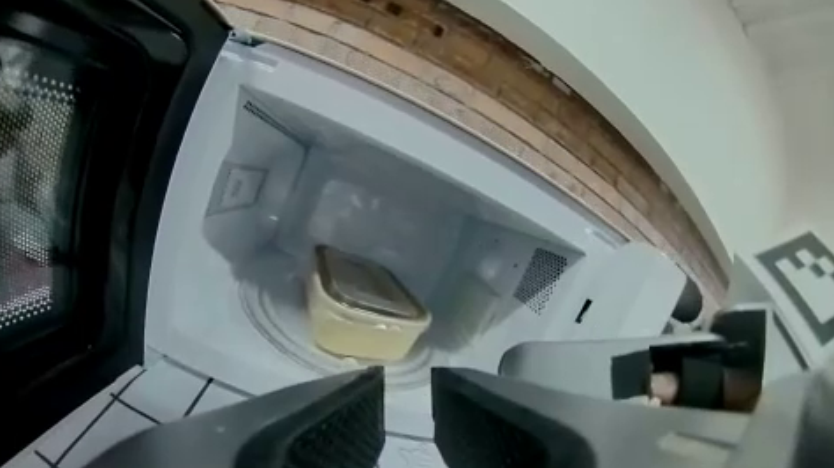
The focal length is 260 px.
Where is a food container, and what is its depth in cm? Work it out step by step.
Location: (363, 312)
Edge pixels: (309, 292), (422, 332)
Apparent size = √((422 − 309)² + (332 − 292)²) = 120 px
Actual size ≈ 10.7 cm
Depth = focal length × actual size ÷ apparent size = 260 × 10.7 ÷ 120 = 23.2 cm
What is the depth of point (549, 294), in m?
0.212
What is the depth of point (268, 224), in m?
0.369
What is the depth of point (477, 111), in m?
0.595
